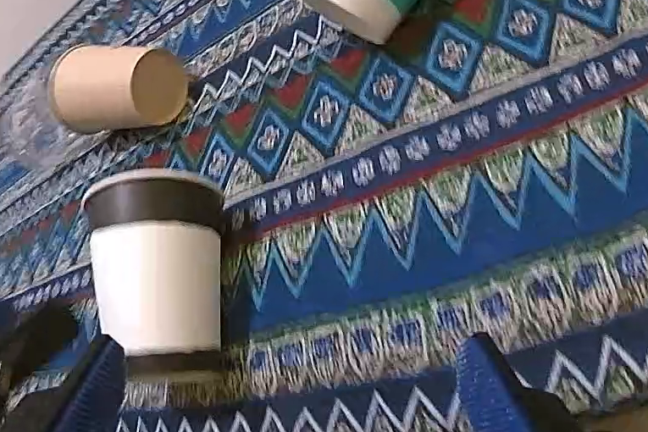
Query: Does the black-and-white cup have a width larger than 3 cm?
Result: Yes
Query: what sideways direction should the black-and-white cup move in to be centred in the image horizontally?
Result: Right
